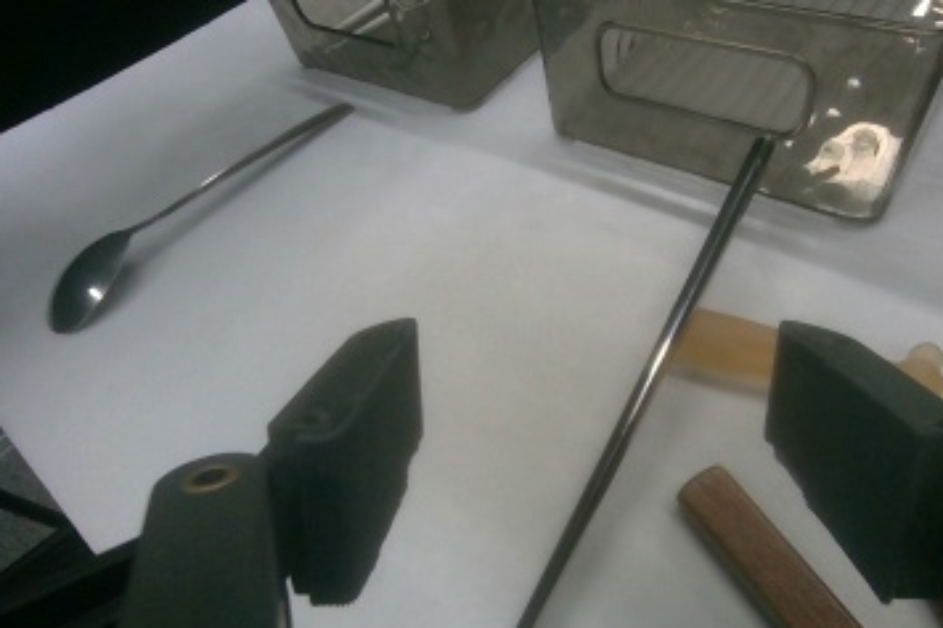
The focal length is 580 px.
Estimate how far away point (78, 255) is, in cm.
25.9
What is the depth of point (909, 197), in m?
0.224
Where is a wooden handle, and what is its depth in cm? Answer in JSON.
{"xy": [740, 533], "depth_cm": 14.9}
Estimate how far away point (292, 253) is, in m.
0.259
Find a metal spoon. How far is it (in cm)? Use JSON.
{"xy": [88, 276], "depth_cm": 25.3}
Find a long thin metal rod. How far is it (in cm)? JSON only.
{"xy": [748, 178], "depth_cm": 20.8}
